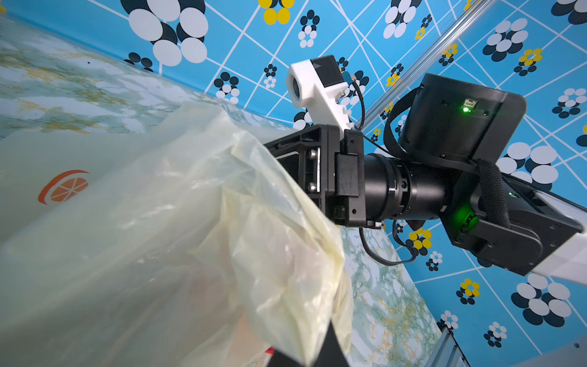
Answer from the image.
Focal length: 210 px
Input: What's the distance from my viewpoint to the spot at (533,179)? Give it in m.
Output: Depth: 0.555 m.
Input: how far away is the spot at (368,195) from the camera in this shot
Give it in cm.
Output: Roughly 15.3 cm from the viewpoint.
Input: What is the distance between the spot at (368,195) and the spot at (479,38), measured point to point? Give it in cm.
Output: Around 85.8 cm.
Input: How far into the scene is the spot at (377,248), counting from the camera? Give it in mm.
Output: Estimated at 647 mm.
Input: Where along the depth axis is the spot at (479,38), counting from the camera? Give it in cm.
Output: It's about 68.0 cm away.
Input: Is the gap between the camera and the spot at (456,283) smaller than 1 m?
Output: yep
